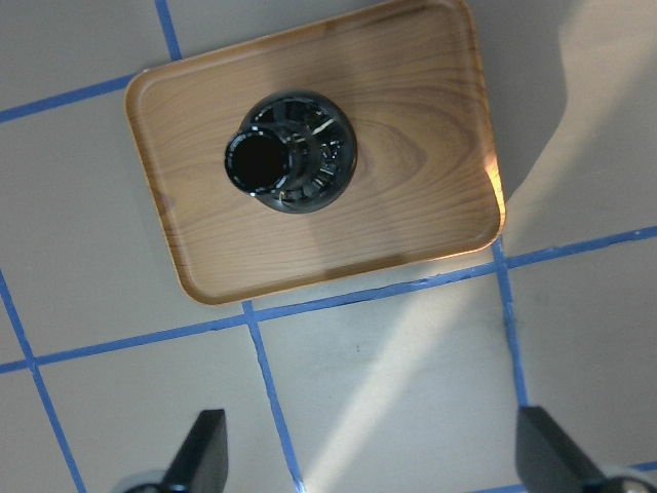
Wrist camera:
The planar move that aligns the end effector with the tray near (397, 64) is 4.4 centimetres right and 18.7 centimetres up.
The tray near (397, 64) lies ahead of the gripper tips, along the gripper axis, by 26.5 centimetres.
